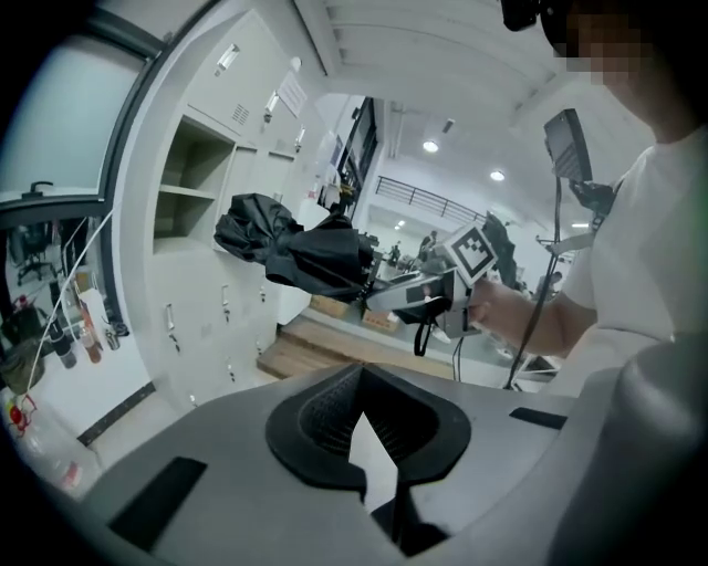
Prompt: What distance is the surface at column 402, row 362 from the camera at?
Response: The depth of the surface at column 402, row 362 is 147.0 cm.

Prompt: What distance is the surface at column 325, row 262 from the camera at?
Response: The depth of the surface at column 325, row 262 is 19.1 cm.

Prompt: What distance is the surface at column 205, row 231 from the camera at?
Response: The depth of the surface at column 205, row 231 is 55.4 cm.

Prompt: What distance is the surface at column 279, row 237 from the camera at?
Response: The depth of the surface at column 279, row 237 is 20.0 cm.

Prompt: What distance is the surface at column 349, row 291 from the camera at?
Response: The depth of the surface at column 349, row 291 is 19.7 cm.

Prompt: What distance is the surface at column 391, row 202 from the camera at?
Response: The depth of the surface at column 391, row 202 is 586.0 cm.

